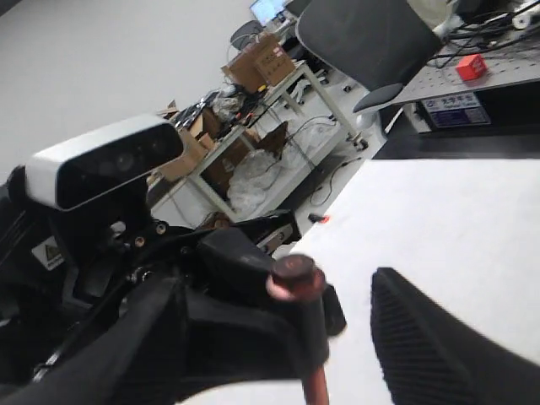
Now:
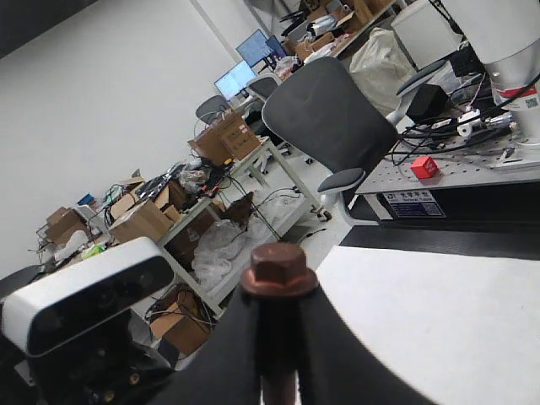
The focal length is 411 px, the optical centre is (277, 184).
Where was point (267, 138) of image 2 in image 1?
[303, 62]
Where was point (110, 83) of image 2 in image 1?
[143, 12]
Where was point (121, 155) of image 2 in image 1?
[158, 88]
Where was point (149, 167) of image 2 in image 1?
[186, 101]
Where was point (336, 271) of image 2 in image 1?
[367, 184]
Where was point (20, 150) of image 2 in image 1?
[61, 83]
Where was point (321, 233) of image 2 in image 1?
[357, 162]
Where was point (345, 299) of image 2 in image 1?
[375, 210]
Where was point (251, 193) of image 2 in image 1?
[286, 122]
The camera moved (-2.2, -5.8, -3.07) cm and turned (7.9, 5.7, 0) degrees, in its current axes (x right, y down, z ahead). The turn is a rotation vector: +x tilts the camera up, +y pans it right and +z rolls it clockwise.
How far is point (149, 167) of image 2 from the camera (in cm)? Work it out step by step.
In image 1: (186, 101)
Lens distortion: small
Without the rotation = (186, 101) rotated by (-7.9, -5.7, 0) degrees = (144, 157)
Shift in y = 157 - 167 = -10 px
Pixels from centre = 157 - 184 = -27 px
Depth = (focal length * move down - pixels from centre * move ahead) / shift = (411 * (-5.8) - (-27) * (-3.07)) / (-10) = (-2383.8 - 82.89) / (-10) = -2466.69 / (-10) = 246.7 cm
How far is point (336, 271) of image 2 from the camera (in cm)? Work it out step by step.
In image 1: (367, 184)
Lens distortion: small
Without the rotation = (367, 184) rotated by (-7.9, -5.7, 0) degrees = (326, 241)
Shift in y = 241 - 271 = -30 px
Pixels from centre = 241 - 184 = 57 px
Depth = (focal length * move down - pixels from centre * move ahead) / shift = (411 * (-5.8) - 57 * (-3.07)) / (-30) = (-2383.8 - (-174.99)) / (-30) = -2208.81 / (-30) = 73.6 cm
